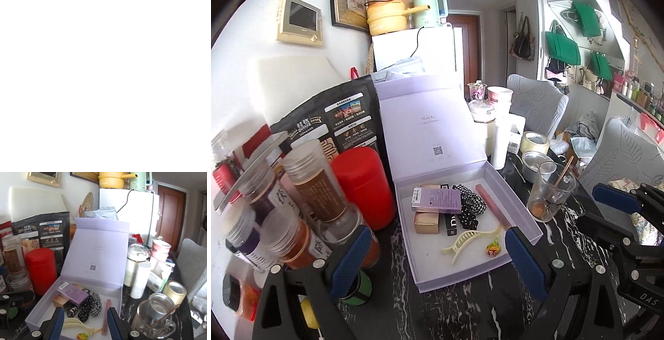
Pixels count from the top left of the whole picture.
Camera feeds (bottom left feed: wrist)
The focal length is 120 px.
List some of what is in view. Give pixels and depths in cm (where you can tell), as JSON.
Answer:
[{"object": "lollipop", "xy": [83, 336], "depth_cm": 24.5}, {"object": "purple carton", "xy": [72, 293], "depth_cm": 33.8}, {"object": "open lilac box", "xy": [40, 311], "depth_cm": 29.1}, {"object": "black-and-white scrunchie", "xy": [89, 305], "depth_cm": 34.5}, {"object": "pink stick", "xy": [107, 317]}]

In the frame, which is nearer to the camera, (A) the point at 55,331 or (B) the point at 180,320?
(A) the point at 55,331

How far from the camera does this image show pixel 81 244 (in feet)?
1.572

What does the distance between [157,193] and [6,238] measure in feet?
12.907

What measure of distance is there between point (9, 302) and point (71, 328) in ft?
0.785

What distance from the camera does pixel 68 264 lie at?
0.437m

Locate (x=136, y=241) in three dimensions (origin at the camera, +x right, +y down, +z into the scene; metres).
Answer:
(0.219, -0.097, 0.798)

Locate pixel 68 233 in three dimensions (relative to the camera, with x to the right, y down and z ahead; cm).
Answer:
(-13.2, -9.0, 45.4)

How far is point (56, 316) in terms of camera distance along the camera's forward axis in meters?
0.090

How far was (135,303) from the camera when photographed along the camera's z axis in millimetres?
405

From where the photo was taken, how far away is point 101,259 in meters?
0.441

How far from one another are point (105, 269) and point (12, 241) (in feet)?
0.997

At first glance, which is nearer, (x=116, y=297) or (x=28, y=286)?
(x=28, y=286)

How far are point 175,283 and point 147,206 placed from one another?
69.5 centimetres

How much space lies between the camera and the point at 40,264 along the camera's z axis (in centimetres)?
33.9

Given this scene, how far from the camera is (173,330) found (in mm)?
228

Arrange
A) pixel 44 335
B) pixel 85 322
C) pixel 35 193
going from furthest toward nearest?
1. pixel 35 193
2. pixel 85 322
3. pixel 44 335

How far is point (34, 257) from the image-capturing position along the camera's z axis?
1.106ft
